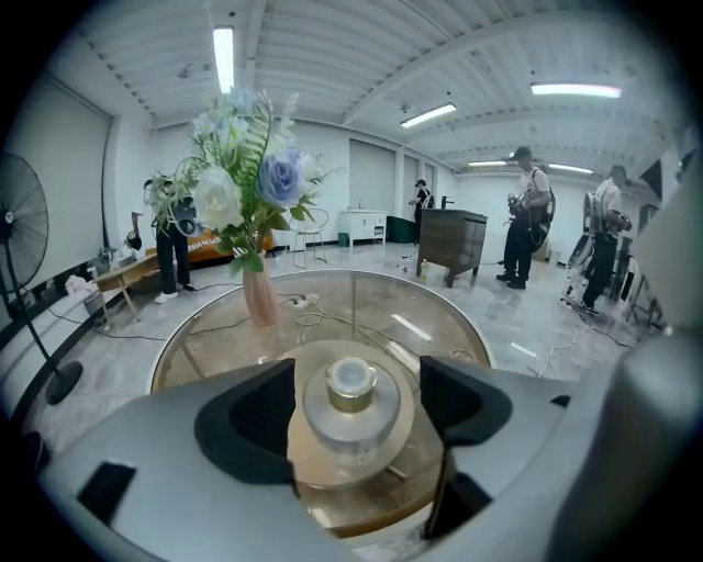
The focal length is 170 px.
What is the distance between the camera and pixel (378, 229)?
Answer:
Close to 3.70 m.
please estimate depth for pixel (313, 333)
Answer:
0.56 m from the camera.
Find the distance between pixel (400, 234) and the camera.
Answer:
About 3.94 m.
Tell me how far it is between pixel (426, 302) and pixel (453, 267).
Answer:
Close to 1.29 m.
depth of pixel (321, 359)
Answer:
It's 0.51 m away.
Along the viewing direction, how far away is pixel (453, 267)?
Answer:
1.44 m or so.
How far from the camera would you say pixel (365, 243) is?
Answer:
3.91 m.
Estimate the true distance between pixel (365, 243) and pixel (378, 229).
Answer:
approx 0.45 m
